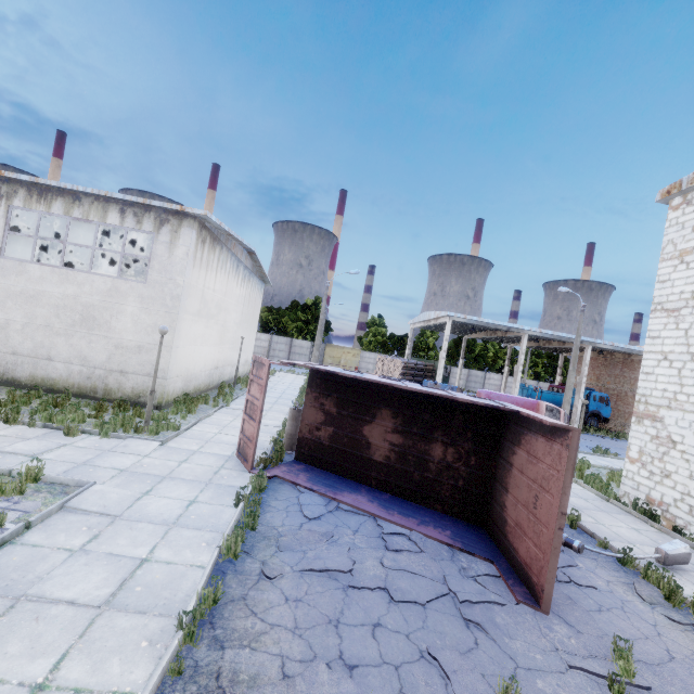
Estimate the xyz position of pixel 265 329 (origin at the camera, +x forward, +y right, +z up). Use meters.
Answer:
(50.81, -11.99, 2.62)

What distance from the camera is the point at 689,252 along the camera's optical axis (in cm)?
1148

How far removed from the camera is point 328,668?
4117 mm

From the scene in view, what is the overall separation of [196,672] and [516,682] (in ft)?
12.0

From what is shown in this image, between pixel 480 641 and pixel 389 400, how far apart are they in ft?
17.5

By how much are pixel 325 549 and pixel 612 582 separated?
19.4 ft

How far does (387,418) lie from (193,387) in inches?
458

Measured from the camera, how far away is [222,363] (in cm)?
2158

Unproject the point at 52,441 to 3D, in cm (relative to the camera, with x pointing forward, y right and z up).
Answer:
(908, -770, -248)

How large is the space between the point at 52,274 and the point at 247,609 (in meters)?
14.9

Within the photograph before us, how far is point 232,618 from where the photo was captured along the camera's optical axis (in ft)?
15.0

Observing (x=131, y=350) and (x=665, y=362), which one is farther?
(x=131, y=350)

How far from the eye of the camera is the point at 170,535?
20.1 ft

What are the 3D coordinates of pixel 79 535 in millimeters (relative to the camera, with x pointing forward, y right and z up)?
(5699, -4390, -3090)

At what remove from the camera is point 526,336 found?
30.7 metres

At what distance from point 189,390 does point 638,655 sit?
16.7 metres

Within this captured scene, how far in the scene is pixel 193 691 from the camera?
360cm

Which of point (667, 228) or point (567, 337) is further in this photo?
point (567, 337)

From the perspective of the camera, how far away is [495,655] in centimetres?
473

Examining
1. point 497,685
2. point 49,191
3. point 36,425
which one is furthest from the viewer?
point 49,191

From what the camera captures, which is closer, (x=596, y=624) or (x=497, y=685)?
(x=497, y=685)

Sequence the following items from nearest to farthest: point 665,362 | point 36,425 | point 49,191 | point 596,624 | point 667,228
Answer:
point 596,624
point 36,425
point 665,362
point 667,228
point 49,191

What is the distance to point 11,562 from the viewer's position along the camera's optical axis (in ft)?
16.0
